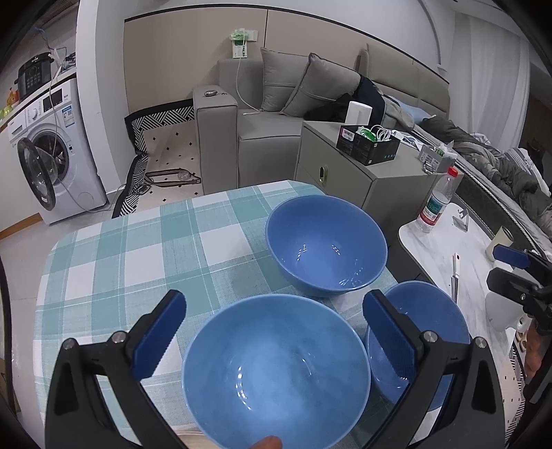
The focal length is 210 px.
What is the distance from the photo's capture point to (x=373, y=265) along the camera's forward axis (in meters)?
0.261

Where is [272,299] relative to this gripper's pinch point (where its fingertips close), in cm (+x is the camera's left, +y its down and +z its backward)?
(0.2, 3.4, -7.2)

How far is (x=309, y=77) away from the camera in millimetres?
950

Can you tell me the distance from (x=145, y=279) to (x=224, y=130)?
0.756m

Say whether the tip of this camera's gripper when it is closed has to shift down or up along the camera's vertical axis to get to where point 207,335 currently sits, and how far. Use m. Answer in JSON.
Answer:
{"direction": "down", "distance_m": 0.063}

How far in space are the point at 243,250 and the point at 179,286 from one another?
12.0cm

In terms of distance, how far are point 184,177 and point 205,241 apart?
3.525 feet

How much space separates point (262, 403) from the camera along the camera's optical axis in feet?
0.594

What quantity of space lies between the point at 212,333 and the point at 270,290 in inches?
5.35

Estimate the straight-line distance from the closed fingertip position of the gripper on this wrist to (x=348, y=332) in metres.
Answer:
0.108

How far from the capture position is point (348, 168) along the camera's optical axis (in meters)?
0.580

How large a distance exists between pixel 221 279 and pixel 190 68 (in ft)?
5.025

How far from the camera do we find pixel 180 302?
0.099 m

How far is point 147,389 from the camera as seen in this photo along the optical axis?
0.567ft

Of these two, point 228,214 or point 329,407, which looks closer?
point 329,407

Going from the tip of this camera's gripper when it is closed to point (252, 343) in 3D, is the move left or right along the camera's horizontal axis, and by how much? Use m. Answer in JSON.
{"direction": "left", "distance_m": 0.026}

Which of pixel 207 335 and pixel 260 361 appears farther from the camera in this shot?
pixel 260 361

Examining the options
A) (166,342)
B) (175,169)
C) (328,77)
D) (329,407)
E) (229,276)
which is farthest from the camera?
(175,169)

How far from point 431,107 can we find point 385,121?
172.7cm

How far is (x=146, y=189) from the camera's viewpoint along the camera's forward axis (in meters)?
1.153

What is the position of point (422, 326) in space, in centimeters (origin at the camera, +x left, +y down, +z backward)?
(-21.0, 13.8, -22.5)

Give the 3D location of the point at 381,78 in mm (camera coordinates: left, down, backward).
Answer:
(-994, -1408, -1414)

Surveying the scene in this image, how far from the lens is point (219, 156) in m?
0.932

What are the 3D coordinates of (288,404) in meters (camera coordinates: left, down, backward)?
(-0.015, 0.201, -0.181)

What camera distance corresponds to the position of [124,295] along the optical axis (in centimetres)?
26.0

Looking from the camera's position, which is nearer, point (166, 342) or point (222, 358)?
point (166, 342)

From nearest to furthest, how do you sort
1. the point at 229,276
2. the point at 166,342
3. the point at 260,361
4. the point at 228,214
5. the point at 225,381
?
the point at 166,342 < the point at 225,381 < the point at 260,361 < the point at 229,276 < the point at 228,214
